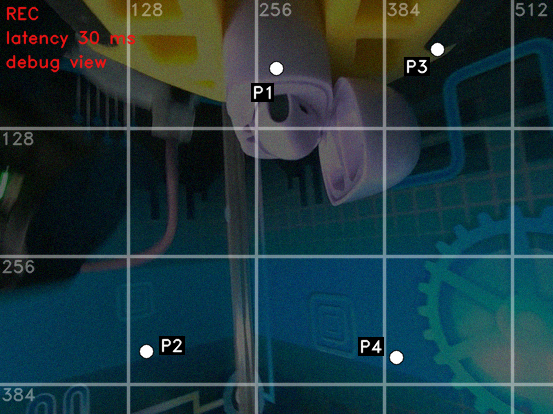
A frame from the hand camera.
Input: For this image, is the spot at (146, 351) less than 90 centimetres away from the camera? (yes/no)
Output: Yes.
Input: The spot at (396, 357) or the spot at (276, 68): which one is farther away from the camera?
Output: The spot at (396, 357).
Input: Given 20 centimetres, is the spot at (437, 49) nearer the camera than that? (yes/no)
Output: Yes.
